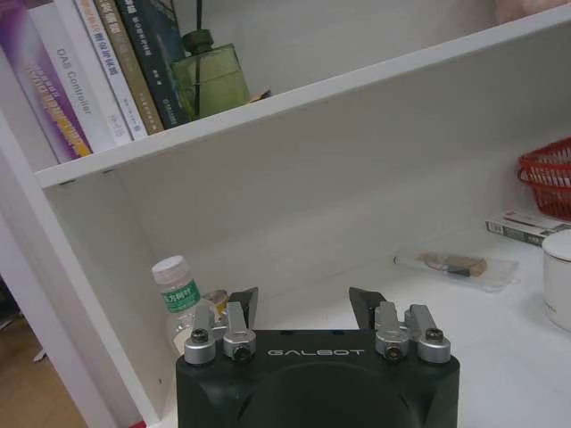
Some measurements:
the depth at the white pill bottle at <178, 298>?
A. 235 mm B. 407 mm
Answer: B.
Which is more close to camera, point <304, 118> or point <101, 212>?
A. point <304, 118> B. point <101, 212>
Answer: B.
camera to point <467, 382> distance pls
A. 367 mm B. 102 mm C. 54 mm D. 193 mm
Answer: A.
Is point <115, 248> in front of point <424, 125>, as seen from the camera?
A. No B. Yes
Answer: B.
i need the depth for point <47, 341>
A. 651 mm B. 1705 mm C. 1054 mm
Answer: A.
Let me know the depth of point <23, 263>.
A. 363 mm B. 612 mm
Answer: B.
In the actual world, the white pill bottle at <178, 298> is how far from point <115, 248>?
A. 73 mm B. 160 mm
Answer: B.
